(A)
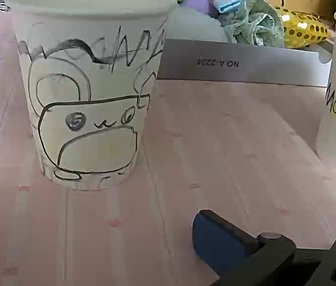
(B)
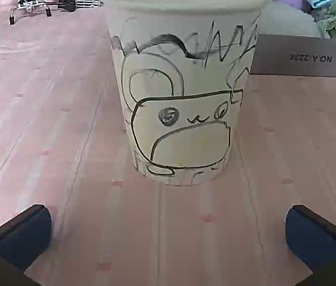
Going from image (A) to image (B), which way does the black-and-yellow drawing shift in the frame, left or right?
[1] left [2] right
[2] right
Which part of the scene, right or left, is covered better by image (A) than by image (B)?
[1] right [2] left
[1] right
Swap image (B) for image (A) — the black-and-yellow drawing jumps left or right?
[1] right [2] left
[2] left
